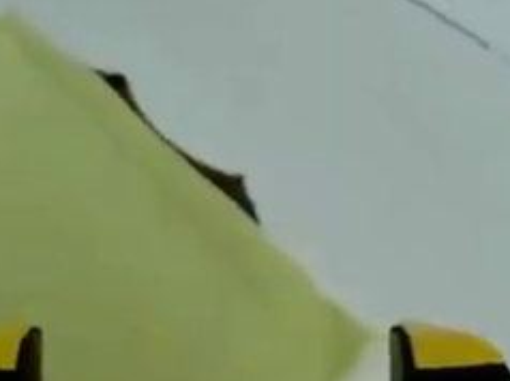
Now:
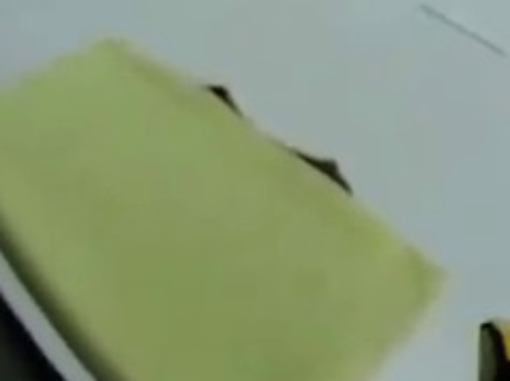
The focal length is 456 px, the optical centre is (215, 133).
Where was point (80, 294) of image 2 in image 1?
out of view
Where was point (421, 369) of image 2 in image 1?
out of view
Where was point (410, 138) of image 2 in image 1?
[355, 149]
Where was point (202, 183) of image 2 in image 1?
[67, 196]
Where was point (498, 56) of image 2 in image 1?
[482, 52]
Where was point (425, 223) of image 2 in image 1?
[359, 268]
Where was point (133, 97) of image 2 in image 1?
[17, 84]
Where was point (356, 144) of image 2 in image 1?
[280, 155]
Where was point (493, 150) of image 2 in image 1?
[466, 170]
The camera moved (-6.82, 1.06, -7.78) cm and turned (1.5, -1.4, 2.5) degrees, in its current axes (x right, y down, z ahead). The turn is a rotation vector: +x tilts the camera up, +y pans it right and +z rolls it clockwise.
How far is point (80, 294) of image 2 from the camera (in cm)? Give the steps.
Match in image 1: out of view, so can't triangulate
Depth by eye ≈ 26.5 cm
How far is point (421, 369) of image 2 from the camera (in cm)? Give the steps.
Match in image 1: out of view, so can't triangulate
Depth by eye ≈ 23.3 cm
